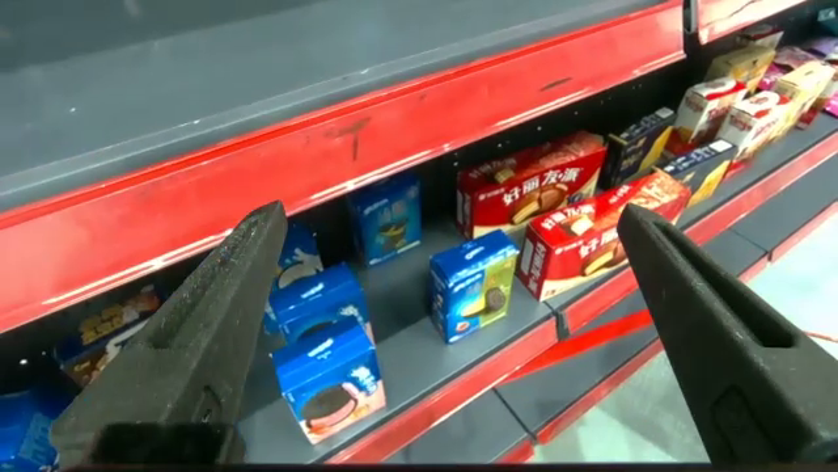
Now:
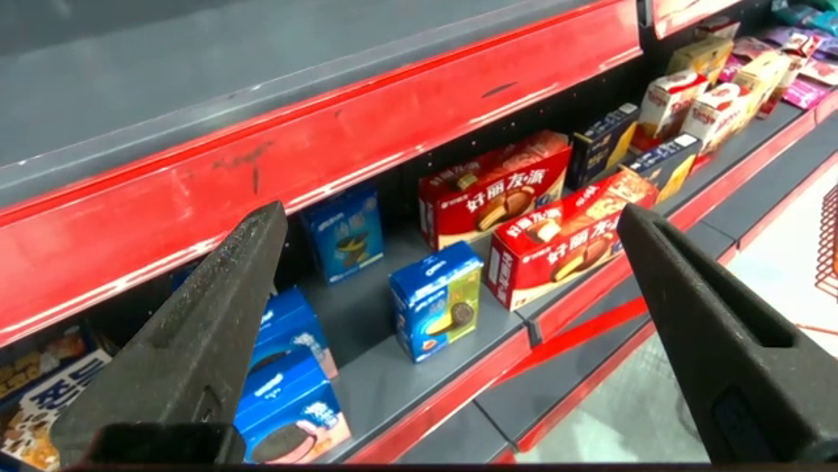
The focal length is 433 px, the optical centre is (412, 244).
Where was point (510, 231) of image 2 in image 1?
[544, 223]
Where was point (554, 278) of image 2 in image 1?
[584, 272]
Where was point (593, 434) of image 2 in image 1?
[611, 433]
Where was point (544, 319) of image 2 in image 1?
[571, 311]
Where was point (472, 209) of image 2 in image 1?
[507, 202]
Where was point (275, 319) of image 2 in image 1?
[325, 290]
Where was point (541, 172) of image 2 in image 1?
[575, 170]
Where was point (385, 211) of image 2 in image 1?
[425, 201]
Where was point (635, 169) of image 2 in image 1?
[669, 172]
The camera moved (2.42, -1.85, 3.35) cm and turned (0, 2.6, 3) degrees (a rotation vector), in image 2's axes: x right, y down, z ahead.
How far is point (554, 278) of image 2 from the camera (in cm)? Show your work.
In image 1: (584, 272)
Lens distortion: small
Without the rotation = (584, 272) rotated by (0, -2.6, -3) degrees = (563, 263)
Shift in y = 263 - 278 = -15 px
Pixels from centre = 263 - 244 = 19 px
Depth = (focal length · move down - pixels from centre · move ahead) / shift = (433 · (-1.85) - 19 · 3.35) / (-15) = (-801.05 - 63.65) / (-15) = -864.7 / (-15) = 57.6 cm
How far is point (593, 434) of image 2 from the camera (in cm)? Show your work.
In image 1: (611, 433)
Lens distortion: small
Without the rotation = (611, 433) rotated by (0, -2.6, -3) degrees = (597, 419)
Shift in y = 419 - 434 = -15 px
Pixels from centre = 419 - 244 = 175 px
Depth = (focal length · move down - pixels from centre · move ahead) / shift = (433 · (-1.85) - 175 · 3.35) / (-15) = (-801.05 - 586.25) / (-15) = -1387.3 / (-15) = 92.5 cm
